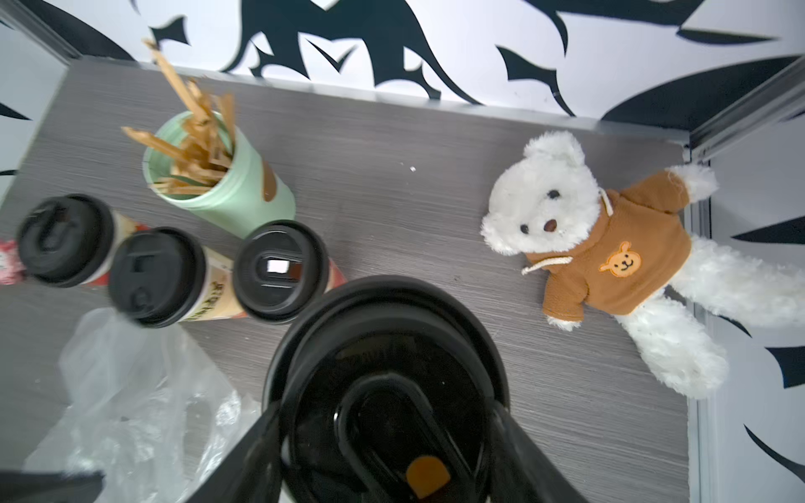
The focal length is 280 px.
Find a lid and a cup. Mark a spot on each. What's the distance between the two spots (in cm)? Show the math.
Lid: pixel (157, 271), depth ≈ 24.8 cm
Cup: pixel (286, 271), depth ≈ 24.3 cm
Offset in the image plane ≈ 11.5 cm
Depth offset = 24.8 - 24.3 = 0.5 cm
Total distance = √(offset in the image plane² + depth offset²) = √(11.5² + 0.5²) = 11.5 cm
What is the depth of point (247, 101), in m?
0.521
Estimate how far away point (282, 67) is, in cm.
51.2
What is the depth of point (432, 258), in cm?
41.9
